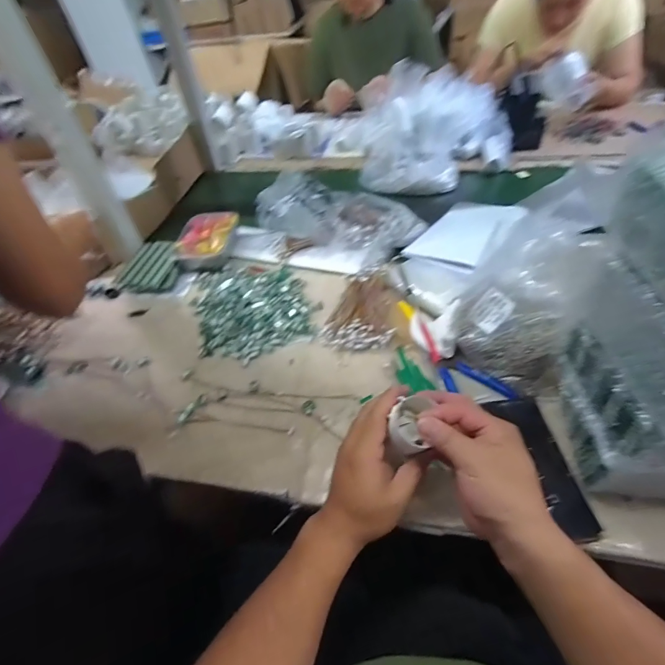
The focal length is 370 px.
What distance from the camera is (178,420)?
1.657 ft

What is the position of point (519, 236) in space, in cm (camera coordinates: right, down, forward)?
(35.7, -18.4, 71.0)

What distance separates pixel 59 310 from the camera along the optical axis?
42.0 cm

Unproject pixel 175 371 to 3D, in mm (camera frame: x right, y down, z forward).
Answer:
(-240, 60, 570)

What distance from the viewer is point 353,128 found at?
1002 mm

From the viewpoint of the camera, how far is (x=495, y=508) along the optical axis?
0.980 ft

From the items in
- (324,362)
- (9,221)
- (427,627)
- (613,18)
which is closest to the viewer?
(9,221)

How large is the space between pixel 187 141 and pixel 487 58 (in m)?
1.03

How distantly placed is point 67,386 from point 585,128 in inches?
52.32

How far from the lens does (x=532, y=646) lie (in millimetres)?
378

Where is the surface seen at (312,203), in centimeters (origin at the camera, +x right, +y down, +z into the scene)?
(-3.6, -23.0, 66.3)

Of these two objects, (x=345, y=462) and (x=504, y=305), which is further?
(x=504, y=305)

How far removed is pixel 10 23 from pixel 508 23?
1.29 m

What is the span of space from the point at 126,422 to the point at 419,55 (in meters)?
1.45

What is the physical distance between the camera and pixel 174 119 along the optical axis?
3.577 feet

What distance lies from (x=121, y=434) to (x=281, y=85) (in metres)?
1.36

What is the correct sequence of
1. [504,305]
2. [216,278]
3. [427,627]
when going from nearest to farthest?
[427,627] < [504,305] < [216,278]

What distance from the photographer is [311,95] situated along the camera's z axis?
1371 mm

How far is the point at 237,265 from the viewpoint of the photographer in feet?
2.37

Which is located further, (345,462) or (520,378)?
(520,378)

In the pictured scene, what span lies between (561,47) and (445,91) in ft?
1.31

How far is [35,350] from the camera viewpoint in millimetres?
620

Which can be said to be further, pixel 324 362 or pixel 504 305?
pixel 324 362
